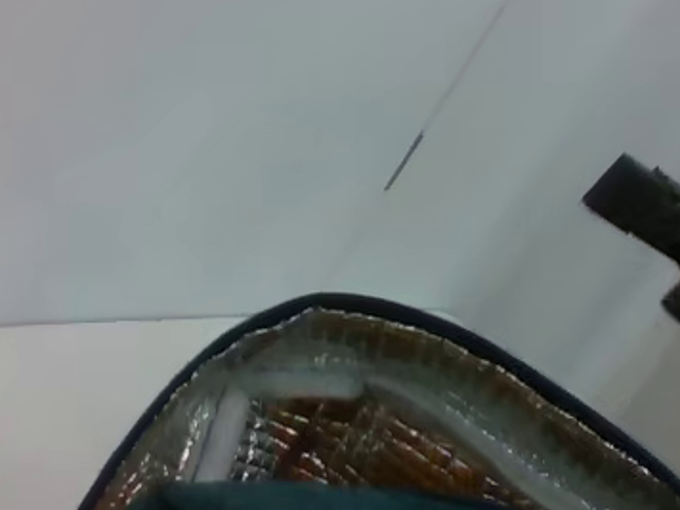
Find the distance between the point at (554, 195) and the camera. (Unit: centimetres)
About 98.0 centimetres.
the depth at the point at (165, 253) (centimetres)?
About 61.6 centimetres.
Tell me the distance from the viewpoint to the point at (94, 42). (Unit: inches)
About 18.9 inches.
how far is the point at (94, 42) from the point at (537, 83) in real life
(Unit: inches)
About 16.0 inches.
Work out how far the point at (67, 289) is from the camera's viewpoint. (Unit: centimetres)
About 57.6 centimetres.
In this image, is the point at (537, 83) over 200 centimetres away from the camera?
No.
